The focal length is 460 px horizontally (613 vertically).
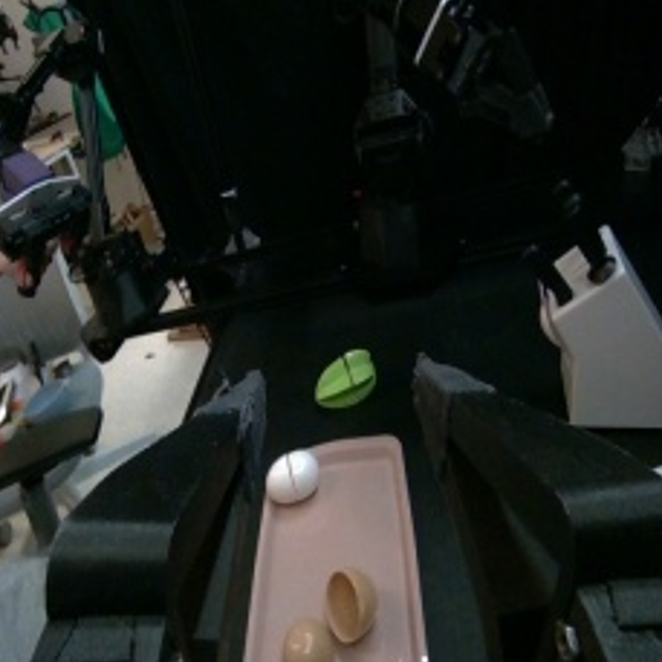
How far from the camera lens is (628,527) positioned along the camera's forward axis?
0.071 meters

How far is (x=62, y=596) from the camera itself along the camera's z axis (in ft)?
0.225

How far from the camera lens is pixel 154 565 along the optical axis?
6.9cm

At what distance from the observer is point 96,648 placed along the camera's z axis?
0.219 ft

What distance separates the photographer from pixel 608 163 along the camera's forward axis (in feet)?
2.901

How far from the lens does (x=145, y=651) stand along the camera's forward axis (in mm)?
67
